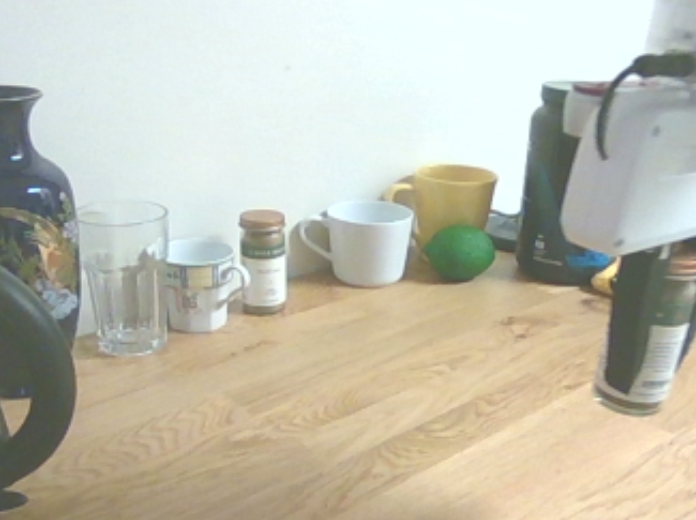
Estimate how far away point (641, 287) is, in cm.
48.3
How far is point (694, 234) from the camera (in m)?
0.51
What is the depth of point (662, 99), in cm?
40.5
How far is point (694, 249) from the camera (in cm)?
51.5
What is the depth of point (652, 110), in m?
0.40
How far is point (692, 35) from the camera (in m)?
0.42
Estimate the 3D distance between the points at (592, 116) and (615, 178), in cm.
3.5
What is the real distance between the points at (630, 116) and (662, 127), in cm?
1.8
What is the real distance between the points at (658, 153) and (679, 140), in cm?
2.2
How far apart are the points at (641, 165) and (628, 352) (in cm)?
13.8
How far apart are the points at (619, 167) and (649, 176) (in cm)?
2.1
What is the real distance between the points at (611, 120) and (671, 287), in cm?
16.5
